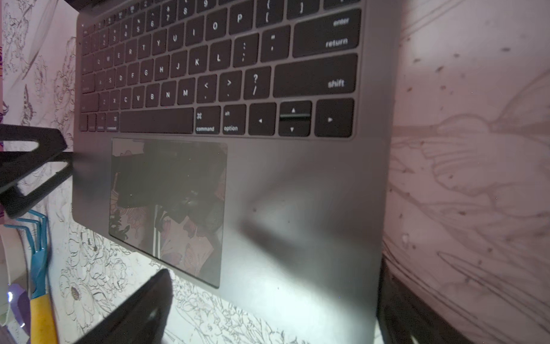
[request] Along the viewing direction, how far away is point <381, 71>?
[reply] 0.09 m
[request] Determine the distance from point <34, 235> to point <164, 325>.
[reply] 0.39 m
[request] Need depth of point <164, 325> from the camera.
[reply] 0.09 m
